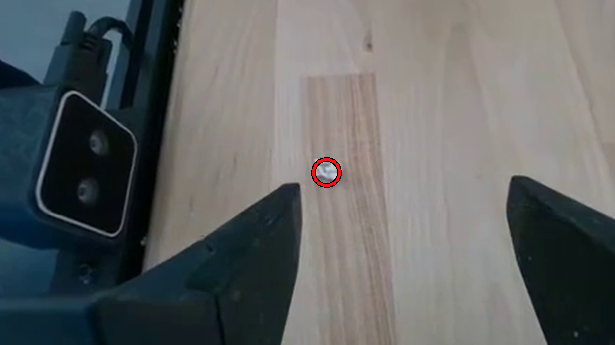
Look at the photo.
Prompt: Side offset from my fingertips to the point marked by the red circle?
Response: left by 0.023 m

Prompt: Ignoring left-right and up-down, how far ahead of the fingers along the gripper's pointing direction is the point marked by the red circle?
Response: 0.072 m

